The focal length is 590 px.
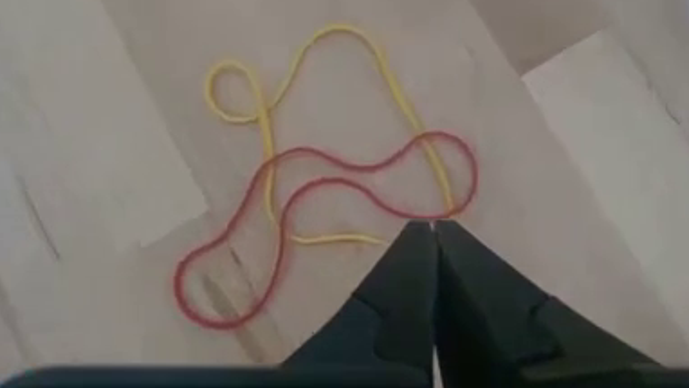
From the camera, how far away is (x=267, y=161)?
0.820 ft

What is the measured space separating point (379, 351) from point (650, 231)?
0.21m

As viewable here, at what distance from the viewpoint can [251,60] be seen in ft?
0.83

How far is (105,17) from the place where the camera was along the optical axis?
0.859 feet

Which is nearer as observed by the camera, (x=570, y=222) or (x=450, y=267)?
(x=450, y=267)

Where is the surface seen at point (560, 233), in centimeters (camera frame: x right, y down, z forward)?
(8.8, 1.6, 23.7)

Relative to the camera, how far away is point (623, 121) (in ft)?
0.78

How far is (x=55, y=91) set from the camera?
10.26 inches

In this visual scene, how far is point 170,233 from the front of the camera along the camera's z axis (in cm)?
25.1

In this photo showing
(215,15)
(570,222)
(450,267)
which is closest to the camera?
(450,267)

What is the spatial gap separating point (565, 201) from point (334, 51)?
0.12 metres

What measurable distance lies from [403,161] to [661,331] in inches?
4.85

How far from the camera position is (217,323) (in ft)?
0.81

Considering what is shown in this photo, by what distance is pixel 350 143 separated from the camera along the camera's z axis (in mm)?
248

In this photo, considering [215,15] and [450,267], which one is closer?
[450,267]

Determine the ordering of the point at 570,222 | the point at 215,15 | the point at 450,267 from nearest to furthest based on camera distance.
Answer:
the point at 450,267 < the point at 570,222 < the point at 215,15

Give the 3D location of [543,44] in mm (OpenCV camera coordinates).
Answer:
(85, -64, 244)

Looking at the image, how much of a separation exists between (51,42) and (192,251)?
11.4 centimetres

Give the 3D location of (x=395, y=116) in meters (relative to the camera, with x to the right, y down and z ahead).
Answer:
(0.022, -0.033, 0.247)

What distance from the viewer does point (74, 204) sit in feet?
0.84

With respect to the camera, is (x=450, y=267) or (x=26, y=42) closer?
(x=450, y=267)

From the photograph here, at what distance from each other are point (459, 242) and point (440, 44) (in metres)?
0.17
